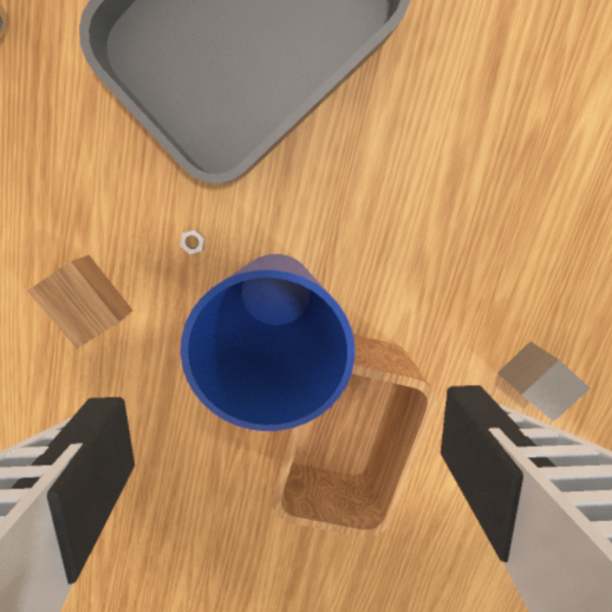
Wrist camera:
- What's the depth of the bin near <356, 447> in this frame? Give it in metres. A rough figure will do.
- Roughly 0.28 metres
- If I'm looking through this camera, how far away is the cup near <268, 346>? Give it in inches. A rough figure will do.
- Roughly 9 inches
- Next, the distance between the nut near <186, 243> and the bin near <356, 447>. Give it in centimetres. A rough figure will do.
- Roughly 18 centimetres
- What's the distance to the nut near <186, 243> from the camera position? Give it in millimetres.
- Roughly 237 millimetres
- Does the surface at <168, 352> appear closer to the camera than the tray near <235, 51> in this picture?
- No
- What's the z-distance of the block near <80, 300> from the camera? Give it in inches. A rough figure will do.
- Roughly 9 inches
